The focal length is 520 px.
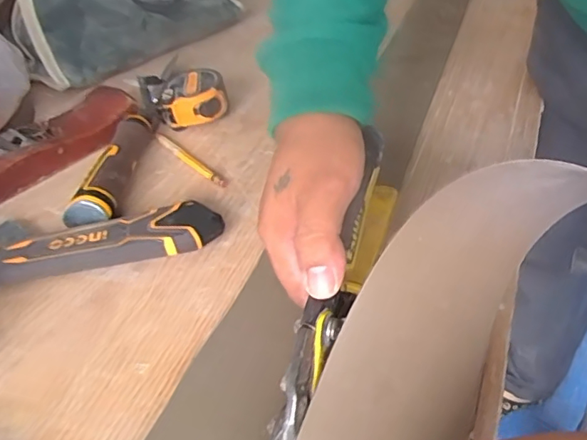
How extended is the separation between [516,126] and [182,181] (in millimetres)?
324

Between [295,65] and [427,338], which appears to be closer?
[427,338]

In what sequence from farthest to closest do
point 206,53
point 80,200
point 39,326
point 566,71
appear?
point 206,53, point 566,71, point 80,200, point 39,326

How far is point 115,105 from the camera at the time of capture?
0.52 metres

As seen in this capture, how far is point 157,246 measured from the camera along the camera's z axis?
391 mm

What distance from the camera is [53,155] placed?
48.7cm

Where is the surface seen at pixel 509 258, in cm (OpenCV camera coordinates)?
(12.7, 2.3, 28.9)

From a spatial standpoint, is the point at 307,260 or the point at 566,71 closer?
the point at 307,260

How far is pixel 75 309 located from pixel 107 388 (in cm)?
7.5

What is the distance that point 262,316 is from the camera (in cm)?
34.5

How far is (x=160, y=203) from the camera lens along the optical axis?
0.46 meters

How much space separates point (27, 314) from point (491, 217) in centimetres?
30.9

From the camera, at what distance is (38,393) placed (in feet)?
1.08

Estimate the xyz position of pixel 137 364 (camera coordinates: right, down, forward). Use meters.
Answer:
(-0.094, 0.089, 0.336)

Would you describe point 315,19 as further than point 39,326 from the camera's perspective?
No

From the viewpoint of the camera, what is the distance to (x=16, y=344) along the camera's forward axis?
359mm

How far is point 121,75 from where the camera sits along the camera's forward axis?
622 mm

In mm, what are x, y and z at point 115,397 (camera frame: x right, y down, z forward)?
(-102, 105, 321)

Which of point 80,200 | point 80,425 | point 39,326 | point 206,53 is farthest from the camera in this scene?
point 206,53

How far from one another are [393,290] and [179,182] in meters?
0.27

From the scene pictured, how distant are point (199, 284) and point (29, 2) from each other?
35.7 centimetres

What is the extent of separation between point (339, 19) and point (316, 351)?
193mm

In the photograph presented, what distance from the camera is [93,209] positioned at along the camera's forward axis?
41.0 centimetres
